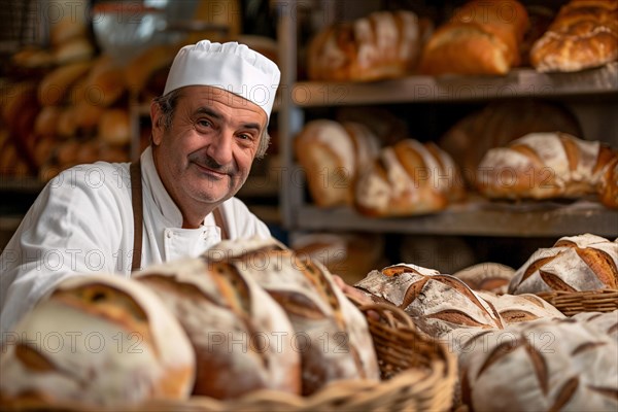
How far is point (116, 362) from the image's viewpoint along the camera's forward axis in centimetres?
75

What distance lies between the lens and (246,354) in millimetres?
840

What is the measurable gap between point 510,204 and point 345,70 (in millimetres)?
880

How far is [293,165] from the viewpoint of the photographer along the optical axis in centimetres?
353

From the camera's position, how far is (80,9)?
5.16 metres

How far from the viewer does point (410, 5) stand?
3838mm

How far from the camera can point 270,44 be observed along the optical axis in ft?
12.1

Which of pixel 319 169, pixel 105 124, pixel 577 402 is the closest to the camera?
pixel 577 402

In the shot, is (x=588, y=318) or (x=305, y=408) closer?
(x=305, y=408)

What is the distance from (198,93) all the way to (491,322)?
2.95 feet

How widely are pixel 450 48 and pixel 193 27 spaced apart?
1.31 m

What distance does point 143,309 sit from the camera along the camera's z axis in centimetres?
80

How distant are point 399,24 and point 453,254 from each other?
1.03 m

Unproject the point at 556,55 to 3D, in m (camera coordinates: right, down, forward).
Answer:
(0.88, -0.54, 2.79)

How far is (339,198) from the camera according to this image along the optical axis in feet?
11.1

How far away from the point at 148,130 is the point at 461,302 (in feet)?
10.1

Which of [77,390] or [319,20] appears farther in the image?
[319,20]

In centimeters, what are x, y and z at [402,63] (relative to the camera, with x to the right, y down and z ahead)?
(39, -59, 325)

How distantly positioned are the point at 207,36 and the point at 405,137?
108 centimetres

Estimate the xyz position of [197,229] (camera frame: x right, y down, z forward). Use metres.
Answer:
(-0.28, 0.06, 1.94)

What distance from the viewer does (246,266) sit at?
0.97 metres

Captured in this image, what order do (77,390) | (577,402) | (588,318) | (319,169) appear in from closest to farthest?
1. (77,390)
2. (577,402)
3. (588,318)
4. (319,169)

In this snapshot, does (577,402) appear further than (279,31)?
No
